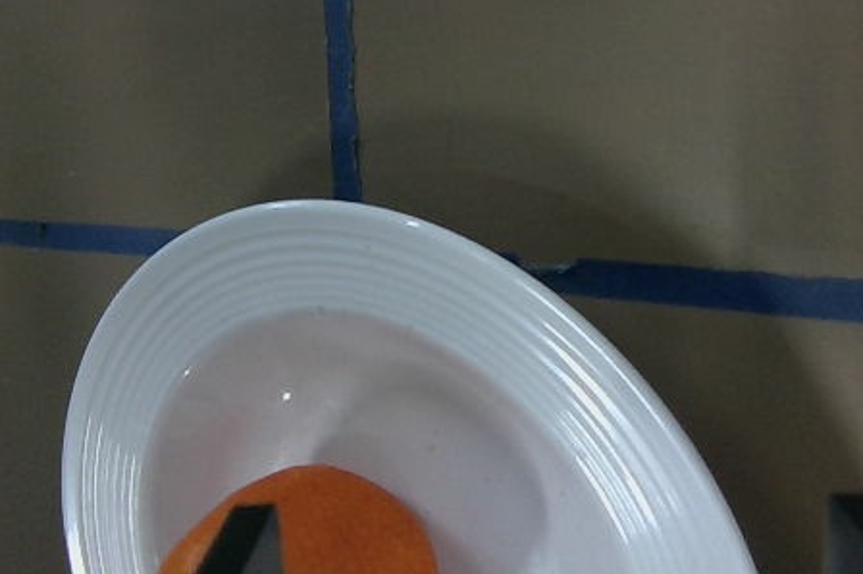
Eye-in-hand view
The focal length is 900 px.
Query: Which sideways direction, as seen in the image, moves the gripper away from the orange at (359, 571)?
Result: right
Query: Should the gripper move to the right or to the left in order to line up with the round plate at (347, 336)?
Result: left
Query: If the gripper travels 2.8 cm the way it's pointing, do its fingertips pass the point level with the orange at (359, 571)?
Result: no
